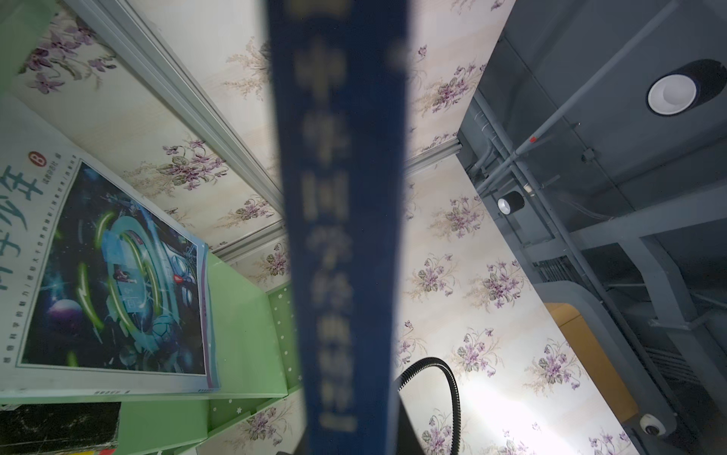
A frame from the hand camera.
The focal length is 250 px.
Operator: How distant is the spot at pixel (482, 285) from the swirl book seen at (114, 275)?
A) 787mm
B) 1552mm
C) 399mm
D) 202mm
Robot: A) 787mm
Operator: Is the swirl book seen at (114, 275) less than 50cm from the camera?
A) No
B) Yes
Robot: B) Yes
